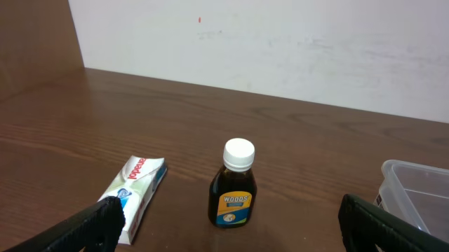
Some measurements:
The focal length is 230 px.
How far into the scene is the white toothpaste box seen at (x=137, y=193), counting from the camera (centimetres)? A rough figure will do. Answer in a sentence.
The z-distance from the camera to the white toothpaste box seen at (x=137, y=193) is 26 centimetres.

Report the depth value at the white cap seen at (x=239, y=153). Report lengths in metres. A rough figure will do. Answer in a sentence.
The white cap seen at (x=239, y=153) is at a depth of 0.21 metres.

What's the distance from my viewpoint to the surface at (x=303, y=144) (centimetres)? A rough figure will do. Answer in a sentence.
The range from the camera to the surface at (x=303, y=144) is 43 centimetres.

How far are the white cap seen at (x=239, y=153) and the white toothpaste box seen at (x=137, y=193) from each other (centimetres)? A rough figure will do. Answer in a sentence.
The white toothpaste box seen at (x=137, y=193) lies at a distance from the white cap seen at (x=239, y=153) of about 13 centimetres.

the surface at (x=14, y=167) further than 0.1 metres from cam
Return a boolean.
true

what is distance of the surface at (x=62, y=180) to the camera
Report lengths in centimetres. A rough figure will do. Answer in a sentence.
The range from the camera to the surface at (x=62, y=180) is 31 centimetres.

